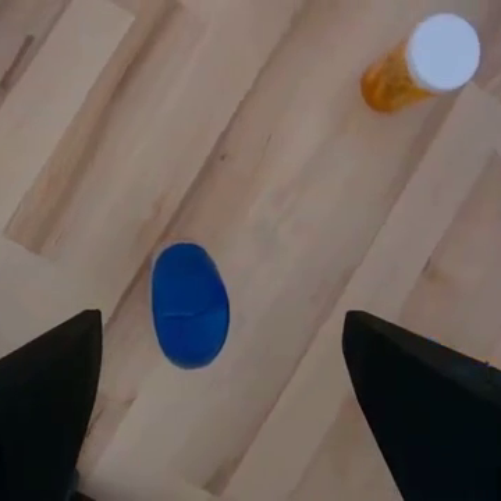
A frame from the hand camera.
Query: Does a tool sliding straight from the white cap @ (443,50) to the blue lid move toward the image's right edge?
Result: No
Query: Which direction in the camera image, right or left, would you advise sending the gripper so it ends up farther from the white cap @ (443,50)?
Result: Left
Query: Sweeping your gaze up the frame from its lower edge, which would you notice first, the blue lid or the white cap @ (443,50)?
Result: The blue lid
